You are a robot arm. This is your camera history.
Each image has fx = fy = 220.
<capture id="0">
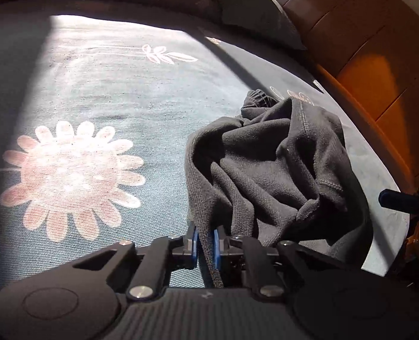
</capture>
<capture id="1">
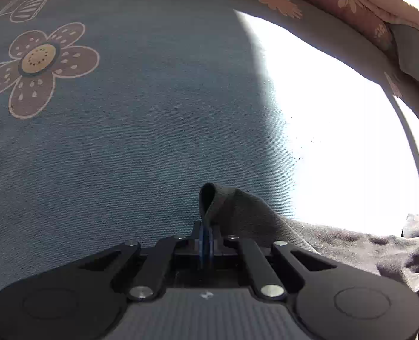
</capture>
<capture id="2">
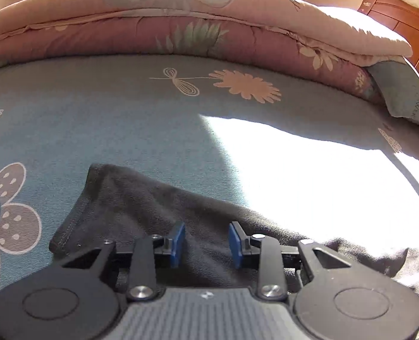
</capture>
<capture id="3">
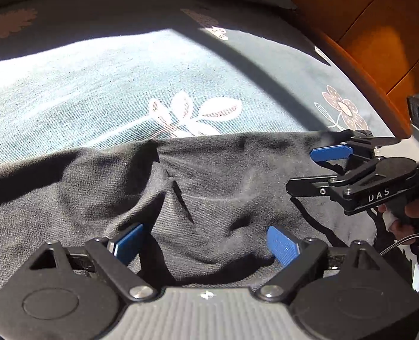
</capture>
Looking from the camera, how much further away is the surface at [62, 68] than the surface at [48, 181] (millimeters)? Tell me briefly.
Something like 50 mm.
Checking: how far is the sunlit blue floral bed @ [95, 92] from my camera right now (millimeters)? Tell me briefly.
That's 174 mm.
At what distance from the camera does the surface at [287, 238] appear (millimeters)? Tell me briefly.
It's 97 mm away.
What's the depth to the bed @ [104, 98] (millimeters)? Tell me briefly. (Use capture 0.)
230 mm, roughly.
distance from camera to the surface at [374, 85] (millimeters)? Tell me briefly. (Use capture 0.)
574 mm, roughly.
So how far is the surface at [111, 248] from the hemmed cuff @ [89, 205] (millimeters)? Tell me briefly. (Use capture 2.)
Best guess: 90 mm.
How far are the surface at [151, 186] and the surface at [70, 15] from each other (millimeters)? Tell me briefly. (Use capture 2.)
My estimate is 470 mm.
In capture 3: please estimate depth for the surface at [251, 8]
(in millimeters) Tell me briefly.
Around 515 mm.
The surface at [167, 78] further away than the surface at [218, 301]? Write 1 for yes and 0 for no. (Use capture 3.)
1
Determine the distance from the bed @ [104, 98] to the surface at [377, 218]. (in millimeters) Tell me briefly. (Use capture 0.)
About 508 mm.
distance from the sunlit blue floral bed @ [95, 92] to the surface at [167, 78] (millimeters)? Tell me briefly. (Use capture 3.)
They're about 77 mm apart.
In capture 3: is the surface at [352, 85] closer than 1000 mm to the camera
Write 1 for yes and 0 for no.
1
